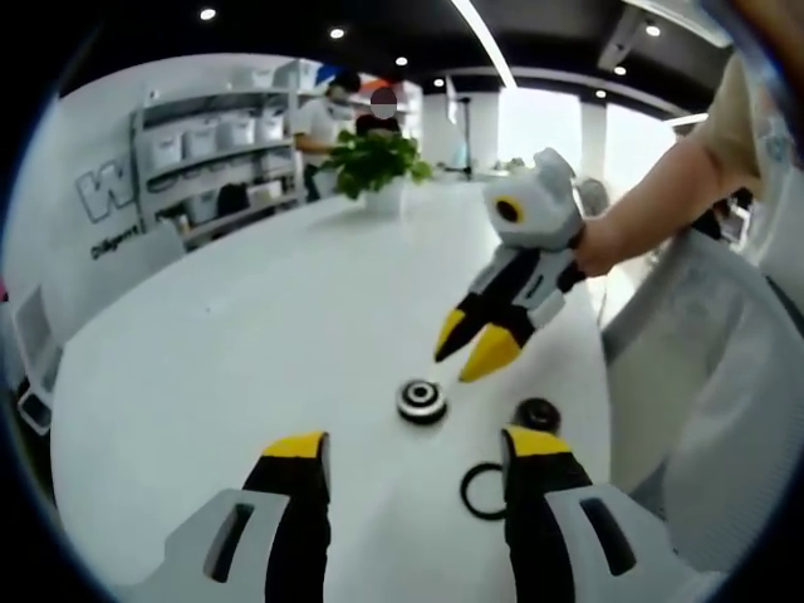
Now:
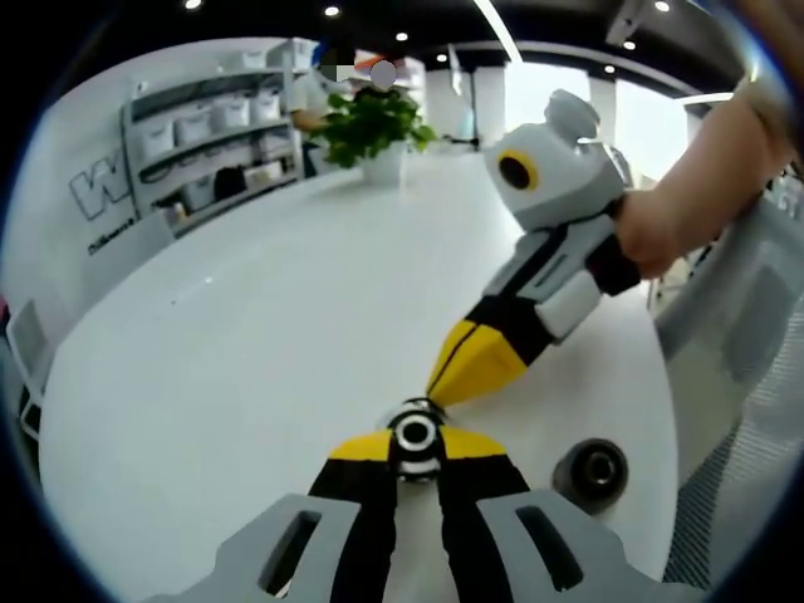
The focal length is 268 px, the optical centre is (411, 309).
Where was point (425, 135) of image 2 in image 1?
[422, 171]
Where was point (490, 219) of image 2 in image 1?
[476, 251]
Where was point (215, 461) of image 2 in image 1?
[276, 423]
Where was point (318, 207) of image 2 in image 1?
[328, 234]
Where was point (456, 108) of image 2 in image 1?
[451, 136]
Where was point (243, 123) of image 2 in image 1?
[248, 142]
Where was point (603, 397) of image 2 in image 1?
[549, 378]
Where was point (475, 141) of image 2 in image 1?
[468, 169]
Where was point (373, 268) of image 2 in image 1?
[385, 290]
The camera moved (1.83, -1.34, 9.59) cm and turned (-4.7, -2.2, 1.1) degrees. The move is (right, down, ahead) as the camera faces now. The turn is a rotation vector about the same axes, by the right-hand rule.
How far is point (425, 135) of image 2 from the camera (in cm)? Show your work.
In image 1: (422, 171)
Lens distortion: too large to triangulate
Depth by eye ~ 63.6 cm
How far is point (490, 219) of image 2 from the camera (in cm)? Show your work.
In image 1: (476, 251)
Lens distortion: small
With the camera's turn undone = (476, 251) rotated by (4.7, 2.2, -1.1) degrees = (487, 225)
Shift in y = 225 - 219 = 6 px, too small to triangulate
Depth by eye ~ 41.1 cm
